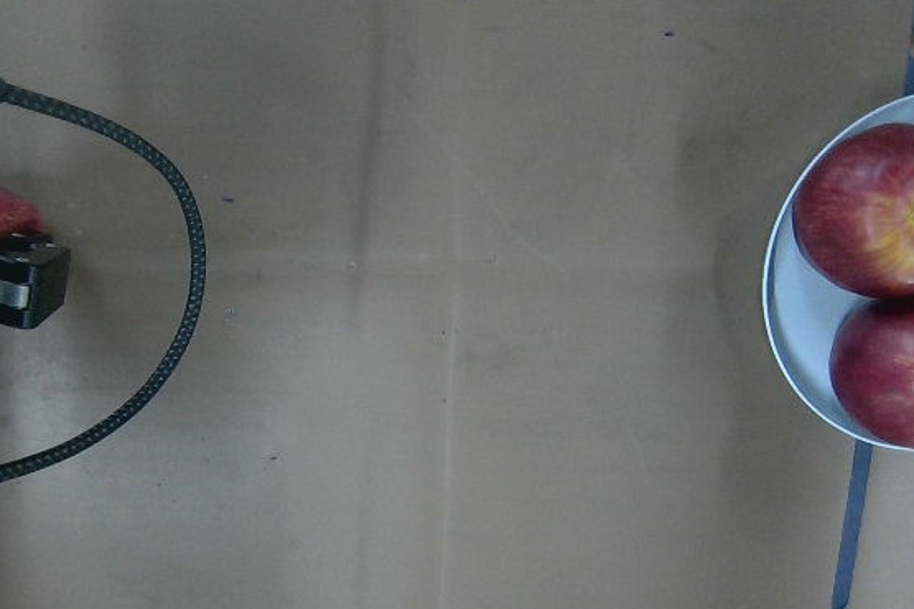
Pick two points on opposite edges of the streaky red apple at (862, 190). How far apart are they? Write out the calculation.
True size ≈ 7.2 cm
Edge pixels: (862, 132), (862, 293)
Apparent size = 293 - 132 = 161 px
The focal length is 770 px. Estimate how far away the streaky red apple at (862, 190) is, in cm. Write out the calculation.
Depth = focal length × true size / apparent size = 770 × 7.2 / 161 = 34.4 cm
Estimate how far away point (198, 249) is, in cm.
39.8
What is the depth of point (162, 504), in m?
0.425
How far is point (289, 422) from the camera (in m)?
0.416
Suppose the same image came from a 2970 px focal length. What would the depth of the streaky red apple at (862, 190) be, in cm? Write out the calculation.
Depth = focal length × true size / apparent size = 2970 × 7.2 / 161 = 132.8 cm
